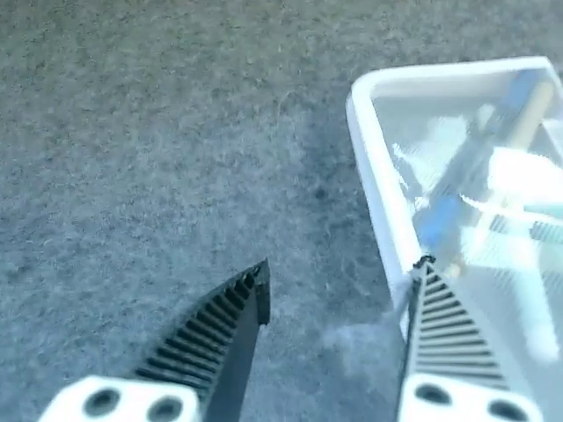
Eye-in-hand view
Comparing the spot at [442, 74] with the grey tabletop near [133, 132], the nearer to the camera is the spot at [442, 74].
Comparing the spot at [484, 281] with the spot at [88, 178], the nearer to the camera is the spot at [484, 281].
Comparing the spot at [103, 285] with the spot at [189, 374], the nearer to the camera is the spot at [189, 374].
